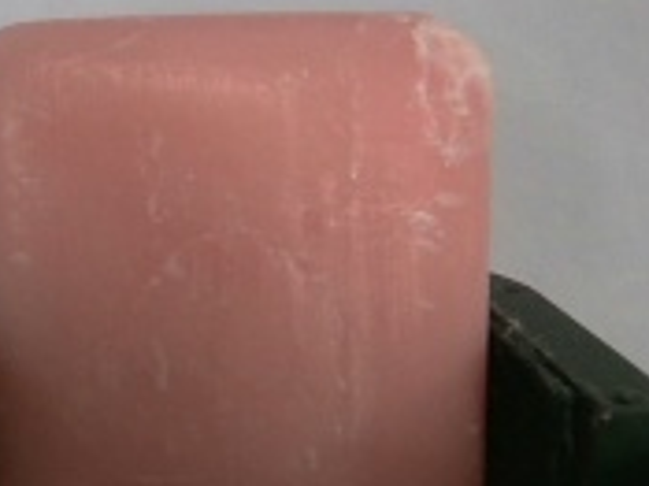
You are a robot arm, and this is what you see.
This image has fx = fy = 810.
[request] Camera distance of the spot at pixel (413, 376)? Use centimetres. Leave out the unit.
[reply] 8.0
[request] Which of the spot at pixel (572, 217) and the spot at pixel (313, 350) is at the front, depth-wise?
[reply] spot at pixel (313, 350)
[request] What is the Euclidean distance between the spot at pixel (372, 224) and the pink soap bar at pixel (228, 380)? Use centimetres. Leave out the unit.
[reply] 2.0
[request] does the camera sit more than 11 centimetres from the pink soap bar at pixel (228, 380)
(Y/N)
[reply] N
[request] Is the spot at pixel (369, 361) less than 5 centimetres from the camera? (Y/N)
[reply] N
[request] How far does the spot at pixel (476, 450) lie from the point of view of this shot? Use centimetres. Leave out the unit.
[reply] 8.4
